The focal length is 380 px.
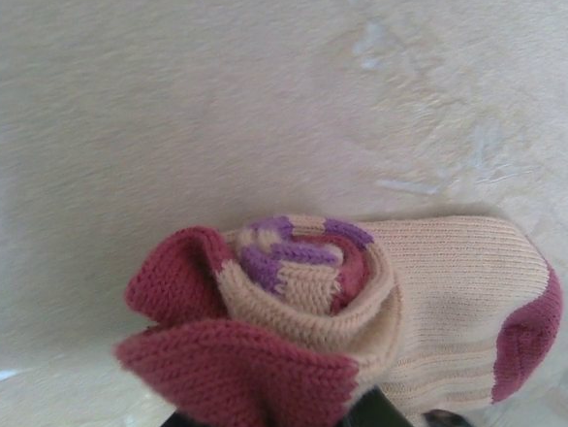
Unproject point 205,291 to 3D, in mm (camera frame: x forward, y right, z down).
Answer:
(74, -15, 15)

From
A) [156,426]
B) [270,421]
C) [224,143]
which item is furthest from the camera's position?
[156,426]

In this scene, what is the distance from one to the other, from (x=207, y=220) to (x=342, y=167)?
0.126 ft

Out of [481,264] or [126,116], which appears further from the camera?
[481,264]

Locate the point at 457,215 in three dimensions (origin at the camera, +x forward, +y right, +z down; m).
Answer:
(0.125, 0.057, 0.001)

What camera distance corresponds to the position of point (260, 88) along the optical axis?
84mm

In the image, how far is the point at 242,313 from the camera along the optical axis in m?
0.068

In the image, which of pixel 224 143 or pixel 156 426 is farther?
pixel 156 426

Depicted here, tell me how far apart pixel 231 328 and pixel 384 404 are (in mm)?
27

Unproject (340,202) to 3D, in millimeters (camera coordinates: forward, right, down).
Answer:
(106, 16, -3)

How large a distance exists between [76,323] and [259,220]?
0.050 metres

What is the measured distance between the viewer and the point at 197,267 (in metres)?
0.076

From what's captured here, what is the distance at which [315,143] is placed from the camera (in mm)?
95

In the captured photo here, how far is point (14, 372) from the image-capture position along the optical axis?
0.285 feet

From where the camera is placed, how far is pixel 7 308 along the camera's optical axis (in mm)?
80

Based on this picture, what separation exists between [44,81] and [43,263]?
0.124 ft

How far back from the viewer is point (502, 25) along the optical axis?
0.105 metres

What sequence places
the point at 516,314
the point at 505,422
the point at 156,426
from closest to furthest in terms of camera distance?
the point at 156,426
the point at 516,314
the point at 505,422

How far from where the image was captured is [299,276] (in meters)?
0.073

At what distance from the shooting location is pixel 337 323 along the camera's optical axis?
0.221ft

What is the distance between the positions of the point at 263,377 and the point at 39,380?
65mm

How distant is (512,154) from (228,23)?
4.14 inches
